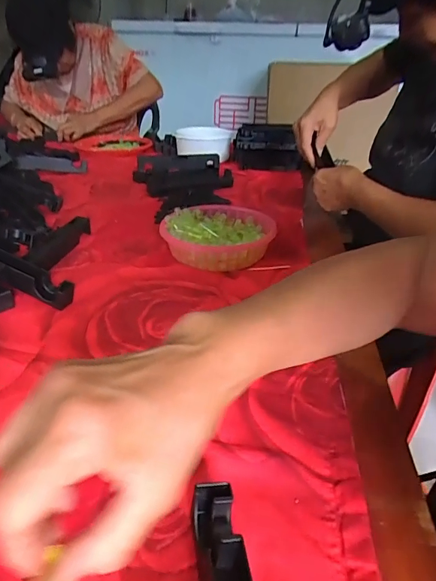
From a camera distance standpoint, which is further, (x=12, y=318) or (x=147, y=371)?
(x=12, y=318)

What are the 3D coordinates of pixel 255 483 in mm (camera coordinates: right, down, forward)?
(27, 142, 311)

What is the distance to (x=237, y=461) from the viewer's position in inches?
12.71

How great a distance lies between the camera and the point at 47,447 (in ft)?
0.554

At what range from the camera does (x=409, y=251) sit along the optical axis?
32.9 cm

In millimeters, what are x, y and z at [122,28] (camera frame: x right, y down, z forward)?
(-407, -1115, 1803)

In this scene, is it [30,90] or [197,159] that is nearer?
[197,159]

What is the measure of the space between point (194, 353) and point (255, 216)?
18.67 inches

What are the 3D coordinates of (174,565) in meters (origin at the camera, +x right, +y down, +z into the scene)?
(-0.027, 0.173, 0.266)

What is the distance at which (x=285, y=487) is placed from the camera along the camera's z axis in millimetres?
311

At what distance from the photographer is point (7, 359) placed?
1.389 feet

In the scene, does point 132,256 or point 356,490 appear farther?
point 132,256

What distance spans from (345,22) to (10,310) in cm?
57.7

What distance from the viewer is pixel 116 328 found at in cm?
47.6

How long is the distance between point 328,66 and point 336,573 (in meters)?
2.507

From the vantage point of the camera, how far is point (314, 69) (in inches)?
92.26

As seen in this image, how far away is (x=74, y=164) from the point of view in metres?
1.009

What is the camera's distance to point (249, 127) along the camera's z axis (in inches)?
41.45

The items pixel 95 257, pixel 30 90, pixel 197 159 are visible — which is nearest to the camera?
pixel 95 257

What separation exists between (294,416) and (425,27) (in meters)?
0.526

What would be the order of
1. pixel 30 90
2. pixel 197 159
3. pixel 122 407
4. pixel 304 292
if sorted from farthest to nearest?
pixel 30 90 > pixel 197 159 > pixel 304 292 > pixel 122 407

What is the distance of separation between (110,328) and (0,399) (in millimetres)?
134

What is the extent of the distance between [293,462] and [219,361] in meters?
0.147
